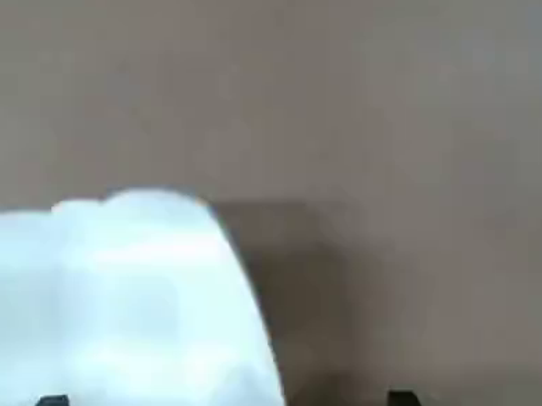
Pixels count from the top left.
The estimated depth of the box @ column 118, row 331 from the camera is 14.6 cm.
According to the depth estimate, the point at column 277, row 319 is 18.4 cm from the camera.
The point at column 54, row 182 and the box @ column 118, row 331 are 7.9 cm apart.
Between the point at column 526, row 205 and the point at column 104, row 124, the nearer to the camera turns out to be the point at column 526, row 205.
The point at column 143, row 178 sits 19.3 cm from the camera.
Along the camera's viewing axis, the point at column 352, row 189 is 17.9 cm out.
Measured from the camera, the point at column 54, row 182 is 20.0 cm away.
